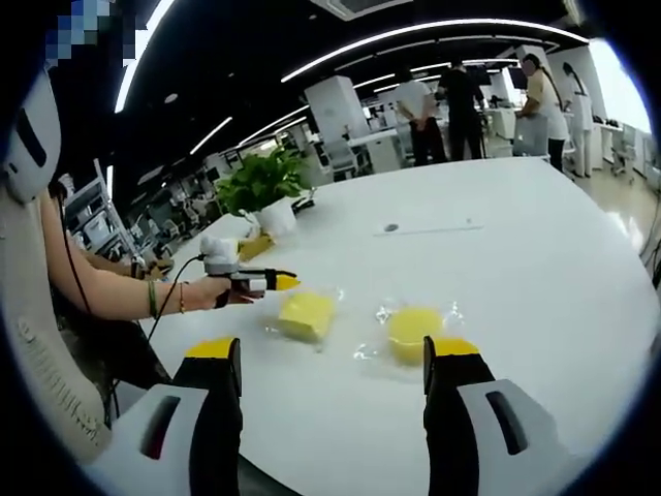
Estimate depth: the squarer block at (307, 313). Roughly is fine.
36cm
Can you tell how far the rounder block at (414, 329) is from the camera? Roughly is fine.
26cm
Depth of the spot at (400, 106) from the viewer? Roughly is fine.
208cm
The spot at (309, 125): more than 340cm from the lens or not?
yes
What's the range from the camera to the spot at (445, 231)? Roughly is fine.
47cm
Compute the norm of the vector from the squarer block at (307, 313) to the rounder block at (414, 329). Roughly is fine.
18cm
